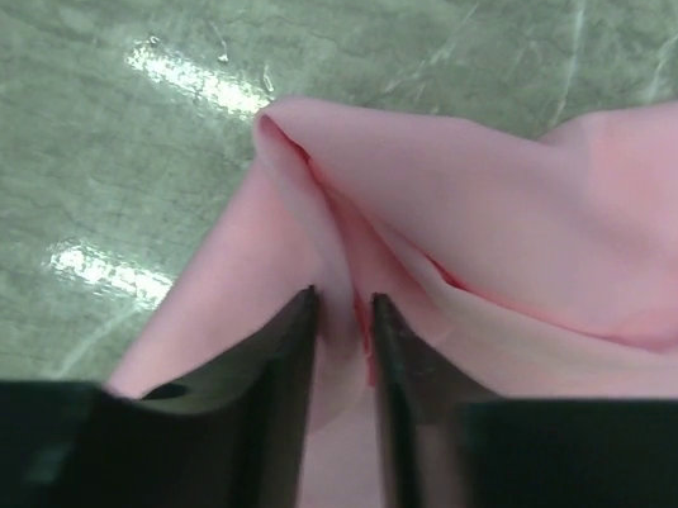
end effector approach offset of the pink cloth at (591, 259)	2 cm
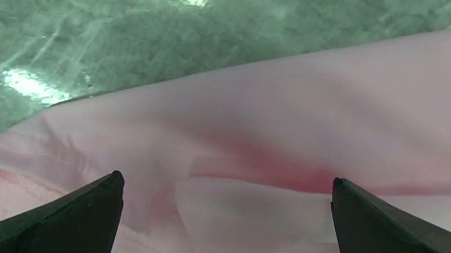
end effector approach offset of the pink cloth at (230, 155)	3 cm
